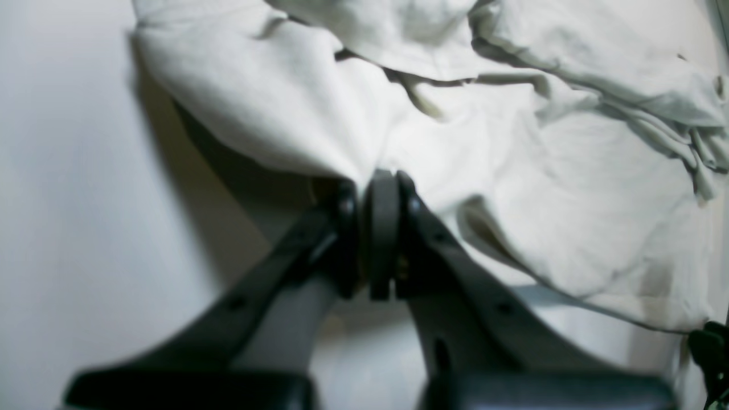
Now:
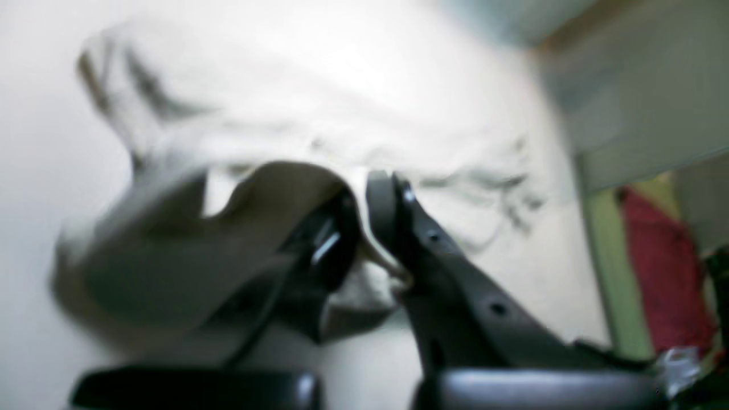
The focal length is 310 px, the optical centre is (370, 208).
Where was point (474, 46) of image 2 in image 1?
out of view
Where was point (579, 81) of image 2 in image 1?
out of view
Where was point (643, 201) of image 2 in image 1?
out of view
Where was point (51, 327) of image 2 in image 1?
[22, 250]
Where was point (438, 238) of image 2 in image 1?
on the gripper
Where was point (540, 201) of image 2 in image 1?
[710, 175]
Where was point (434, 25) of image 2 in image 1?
out of view
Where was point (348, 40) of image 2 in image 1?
out of view
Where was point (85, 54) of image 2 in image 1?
out of view
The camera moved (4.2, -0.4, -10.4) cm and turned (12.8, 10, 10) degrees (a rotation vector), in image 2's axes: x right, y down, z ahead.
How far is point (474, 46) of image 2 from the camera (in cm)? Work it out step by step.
In image 1: out of view, so can't triangulate
Depth by eye ~ 59.5 cm
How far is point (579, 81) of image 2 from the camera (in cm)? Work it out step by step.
In image 1: out of view, so can't triangulate
Depth by eye ~ 80.2 cm
